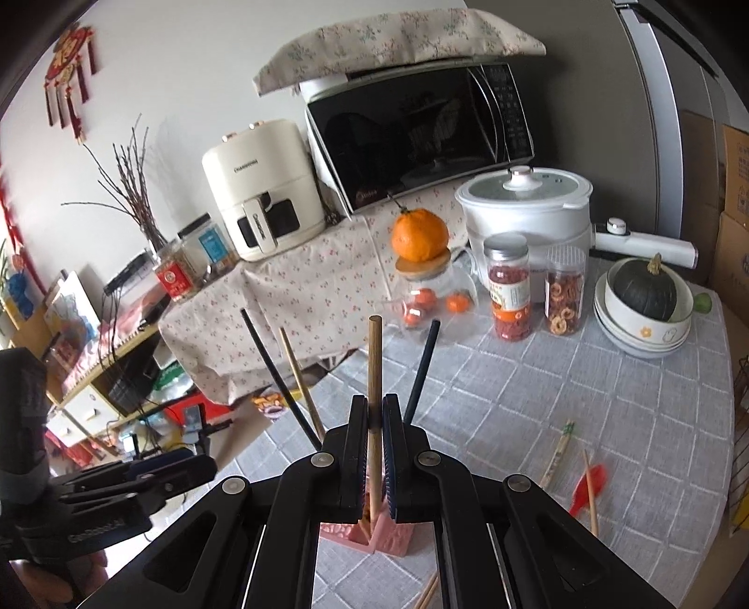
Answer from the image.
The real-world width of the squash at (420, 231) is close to 8 cm.
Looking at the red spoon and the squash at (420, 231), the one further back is the squash.
